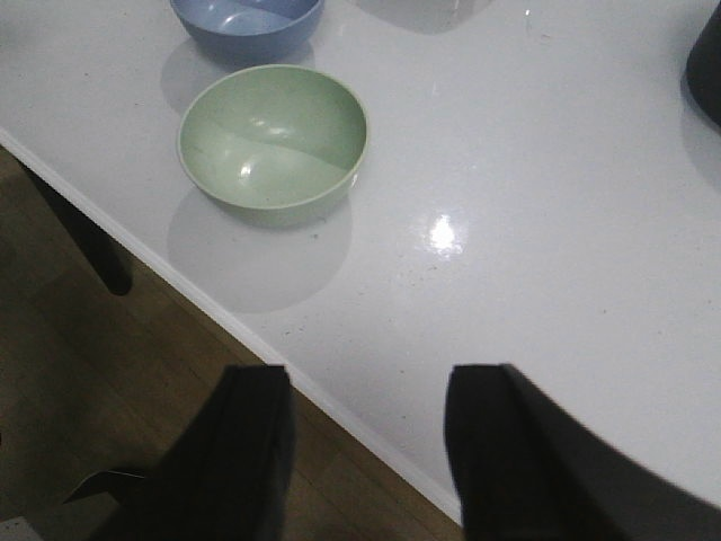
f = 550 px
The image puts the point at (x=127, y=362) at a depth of 1164 millimetres.
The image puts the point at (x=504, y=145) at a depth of 460 millimetres.
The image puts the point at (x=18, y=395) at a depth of 1129 millimetres.
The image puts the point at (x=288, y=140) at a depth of 443 millimetres.
